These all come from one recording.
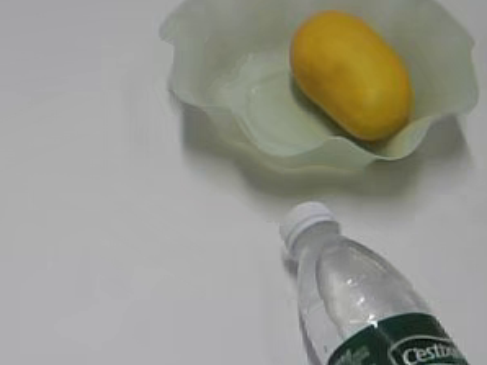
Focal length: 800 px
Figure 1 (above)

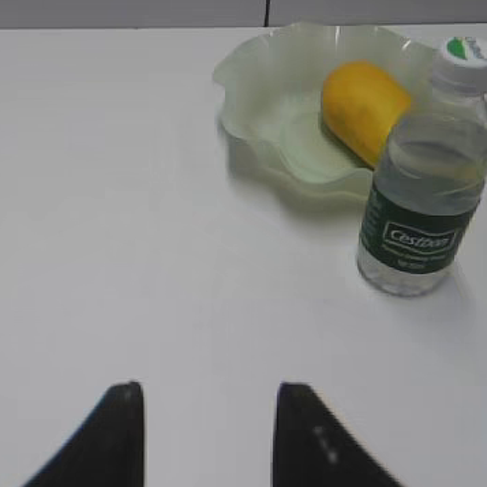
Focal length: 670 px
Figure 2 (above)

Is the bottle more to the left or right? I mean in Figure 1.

right

